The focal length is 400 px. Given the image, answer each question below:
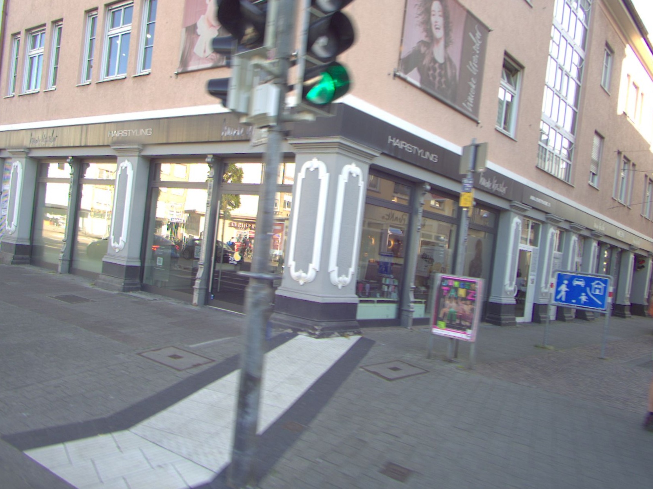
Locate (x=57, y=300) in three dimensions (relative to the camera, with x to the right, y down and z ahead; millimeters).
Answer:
(-4934, 995, 7201)

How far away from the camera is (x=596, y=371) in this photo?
6.58 meters

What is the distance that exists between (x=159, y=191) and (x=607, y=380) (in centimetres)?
947

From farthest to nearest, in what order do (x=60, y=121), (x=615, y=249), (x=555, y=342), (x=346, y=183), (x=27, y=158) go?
1. (x=615, y=249)
2. (x=27, y=158)
3. (x=60, y=121)
4. (x=555, y=342)
5. (x=346, y=183)

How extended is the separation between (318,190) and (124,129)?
539cm

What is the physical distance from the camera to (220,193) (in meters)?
8.27

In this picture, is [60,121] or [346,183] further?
[60,121]

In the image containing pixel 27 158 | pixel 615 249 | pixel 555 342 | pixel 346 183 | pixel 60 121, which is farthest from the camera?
pixel 615 249

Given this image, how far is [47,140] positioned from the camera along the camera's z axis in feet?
34.9

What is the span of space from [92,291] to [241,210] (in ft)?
13.0

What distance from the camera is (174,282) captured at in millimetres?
10059

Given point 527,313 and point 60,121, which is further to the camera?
point 527,313

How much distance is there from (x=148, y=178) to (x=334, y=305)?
5.53 meters

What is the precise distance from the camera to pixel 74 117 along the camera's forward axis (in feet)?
33.4

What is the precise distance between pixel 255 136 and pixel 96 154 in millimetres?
8706

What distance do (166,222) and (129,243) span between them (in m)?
0.98

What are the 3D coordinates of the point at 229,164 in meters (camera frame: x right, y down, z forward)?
(-2.07, -1.64, 8.59)

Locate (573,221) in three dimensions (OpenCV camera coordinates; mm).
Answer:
(8242, -717, 13801)

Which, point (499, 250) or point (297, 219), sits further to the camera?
point (499, 250)

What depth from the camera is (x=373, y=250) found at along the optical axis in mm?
11994

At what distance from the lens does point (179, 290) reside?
33.3 feet

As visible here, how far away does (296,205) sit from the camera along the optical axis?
6.80m

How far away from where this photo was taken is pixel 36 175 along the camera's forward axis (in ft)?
37.9
